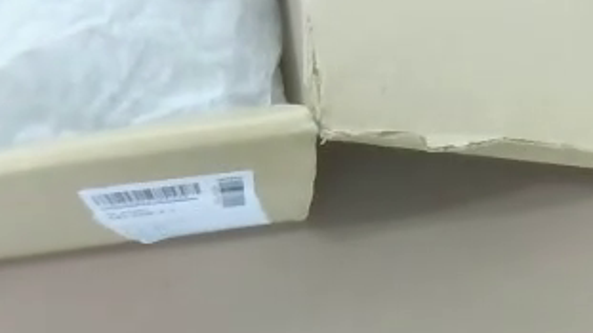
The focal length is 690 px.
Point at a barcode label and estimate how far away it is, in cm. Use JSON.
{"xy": [168, 202], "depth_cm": 19.8}
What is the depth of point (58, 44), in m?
0.19
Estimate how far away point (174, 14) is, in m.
0.20
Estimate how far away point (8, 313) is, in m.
0.26
